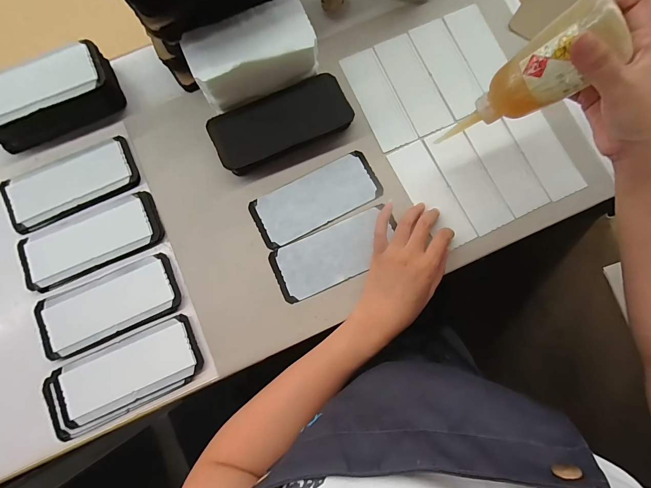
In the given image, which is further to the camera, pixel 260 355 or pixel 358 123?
pixel 358 123

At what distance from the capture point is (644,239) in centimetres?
28.2

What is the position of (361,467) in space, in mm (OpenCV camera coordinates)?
(24, 148, 202)

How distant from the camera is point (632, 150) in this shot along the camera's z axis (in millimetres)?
264

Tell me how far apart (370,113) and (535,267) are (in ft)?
1.425

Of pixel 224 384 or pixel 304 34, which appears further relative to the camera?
pixel 224 384

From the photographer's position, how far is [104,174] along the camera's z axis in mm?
470

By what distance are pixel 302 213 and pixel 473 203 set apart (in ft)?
0.718

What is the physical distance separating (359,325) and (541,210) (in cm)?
27.4

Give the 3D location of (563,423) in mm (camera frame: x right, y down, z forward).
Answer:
(168, 126, 210)

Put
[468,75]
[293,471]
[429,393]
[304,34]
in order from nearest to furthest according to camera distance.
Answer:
1. [293,471]
2. [429,393]
3. [304,34]
4. [468,75]

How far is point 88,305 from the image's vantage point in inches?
14.98

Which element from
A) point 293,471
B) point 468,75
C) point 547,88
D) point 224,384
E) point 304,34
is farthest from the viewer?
point 224,384

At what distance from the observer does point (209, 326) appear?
14.88 inches

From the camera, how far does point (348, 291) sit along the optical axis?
0.381m

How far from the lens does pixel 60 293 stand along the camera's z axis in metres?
0.385

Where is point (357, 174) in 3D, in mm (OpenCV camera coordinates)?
(43, -90, 406)

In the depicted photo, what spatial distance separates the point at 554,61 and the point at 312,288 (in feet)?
1.054

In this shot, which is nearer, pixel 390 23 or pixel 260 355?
pixel 260 355

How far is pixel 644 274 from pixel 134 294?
547 mm

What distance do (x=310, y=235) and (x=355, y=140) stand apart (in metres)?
0.140

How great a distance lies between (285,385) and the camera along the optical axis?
0.330m

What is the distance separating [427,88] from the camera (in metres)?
0.420
